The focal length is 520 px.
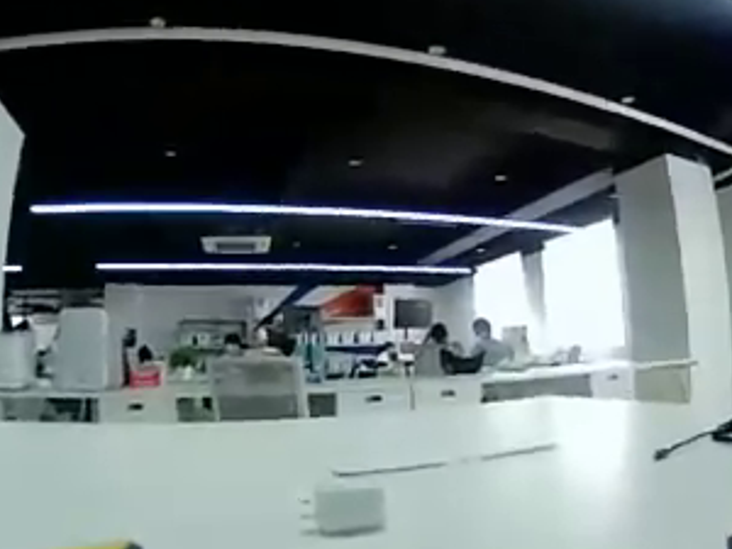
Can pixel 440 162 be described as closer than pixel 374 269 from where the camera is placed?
Yes

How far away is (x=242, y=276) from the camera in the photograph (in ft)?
19.085

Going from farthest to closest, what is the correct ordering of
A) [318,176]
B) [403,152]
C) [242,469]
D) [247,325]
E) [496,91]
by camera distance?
[247,325], [318,176], [403,152], [496,91], [242,469]

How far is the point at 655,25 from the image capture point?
2620 mm

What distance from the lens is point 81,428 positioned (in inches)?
36.49

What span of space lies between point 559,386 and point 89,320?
281.2 centimetres

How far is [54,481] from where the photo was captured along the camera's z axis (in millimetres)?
488

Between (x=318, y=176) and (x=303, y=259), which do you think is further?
(x=303, y=259)

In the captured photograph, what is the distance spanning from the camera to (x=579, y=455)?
1.802ft

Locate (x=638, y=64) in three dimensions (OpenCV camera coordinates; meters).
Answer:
(1.872, -1.531, 3.062)

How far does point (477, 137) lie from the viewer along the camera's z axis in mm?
4206

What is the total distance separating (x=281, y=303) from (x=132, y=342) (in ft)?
6.008

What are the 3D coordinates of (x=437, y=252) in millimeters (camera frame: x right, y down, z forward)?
(860, -267, 6147)

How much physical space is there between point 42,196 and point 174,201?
1.427 meters

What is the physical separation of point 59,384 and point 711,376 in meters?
4.892

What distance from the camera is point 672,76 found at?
3122mm

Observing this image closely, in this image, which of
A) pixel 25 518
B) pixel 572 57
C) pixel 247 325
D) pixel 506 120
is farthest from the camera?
pixel 247 325

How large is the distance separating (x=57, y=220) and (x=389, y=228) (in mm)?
3817

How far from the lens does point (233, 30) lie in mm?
2599

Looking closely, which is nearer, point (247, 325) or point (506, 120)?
point (506, 120)

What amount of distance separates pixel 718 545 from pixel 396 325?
545.1 cm

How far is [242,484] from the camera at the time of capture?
0.527 m

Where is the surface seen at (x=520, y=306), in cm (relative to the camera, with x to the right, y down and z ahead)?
(187.6, 37.6, 604.8)
